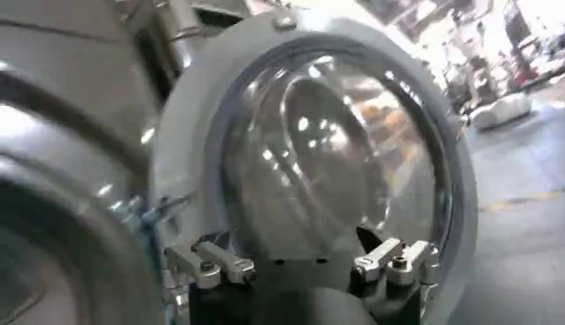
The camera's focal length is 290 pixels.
Prompt: How far back from the lens is the surface at x=94, y=76?
Response: Approximately 379 mm

Prompt: How far back from the lens is the surface at x=186, y=35?
Response: Approximately 496 mm

Prompt: How far back from the lens is the surface at x=37, y=80?
Response: Approximately 321 mm

Prompt: How far back from the lens is the surface at x=157, y=42?
Response: Approximately 498 mm

